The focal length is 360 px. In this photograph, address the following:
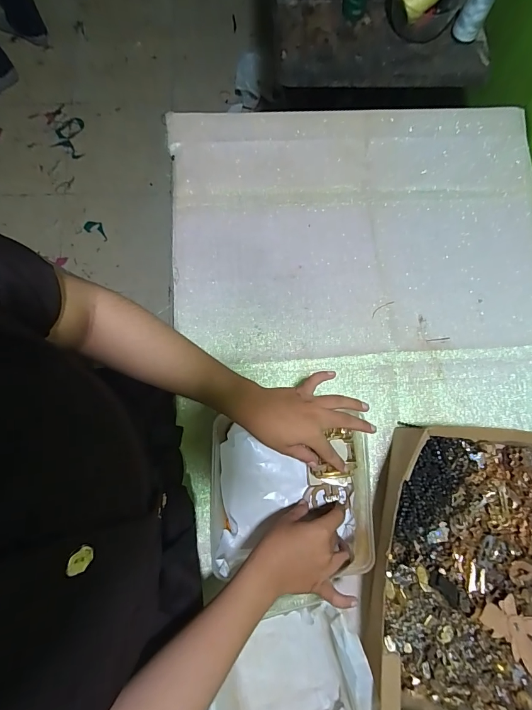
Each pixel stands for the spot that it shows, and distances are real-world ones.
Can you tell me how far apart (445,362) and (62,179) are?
151.5 centimetres

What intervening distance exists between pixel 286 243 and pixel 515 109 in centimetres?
44.9

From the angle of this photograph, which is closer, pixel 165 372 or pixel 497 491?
pixel 165 372

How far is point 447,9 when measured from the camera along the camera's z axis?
59.2 centimetres

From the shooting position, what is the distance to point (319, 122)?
0.595 metres

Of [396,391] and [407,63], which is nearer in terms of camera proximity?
[396,391]

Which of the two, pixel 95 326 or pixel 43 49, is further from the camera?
pixel 43 49

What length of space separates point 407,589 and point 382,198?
1.846 ft

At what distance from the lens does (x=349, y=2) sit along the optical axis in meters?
0.624

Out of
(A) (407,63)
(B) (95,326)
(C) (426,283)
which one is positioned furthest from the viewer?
(A) (407,63)

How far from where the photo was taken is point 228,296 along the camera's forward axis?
55.8 centimetres

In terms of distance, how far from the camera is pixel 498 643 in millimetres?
413

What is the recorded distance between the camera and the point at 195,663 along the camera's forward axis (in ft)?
1.005

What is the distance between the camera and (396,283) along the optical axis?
0.554 metres

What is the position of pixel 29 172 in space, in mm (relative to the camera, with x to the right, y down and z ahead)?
(-879, -683, 1376)

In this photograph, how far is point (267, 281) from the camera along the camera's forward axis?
1.848ft

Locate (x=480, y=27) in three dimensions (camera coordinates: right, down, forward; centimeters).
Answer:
(36.7, -55.9, 60.8)

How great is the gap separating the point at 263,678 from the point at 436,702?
0.206 metres

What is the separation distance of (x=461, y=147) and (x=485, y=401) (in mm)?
414

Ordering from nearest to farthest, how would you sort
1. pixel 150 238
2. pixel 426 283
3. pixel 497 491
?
pixel 497 491
pixel 426 283
pixel 150 238

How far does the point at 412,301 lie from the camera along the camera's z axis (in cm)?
54.6

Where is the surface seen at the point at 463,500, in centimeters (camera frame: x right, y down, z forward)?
(26.1, 19.1, 46.3)

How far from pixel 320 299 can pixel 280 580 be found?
1.234 ft
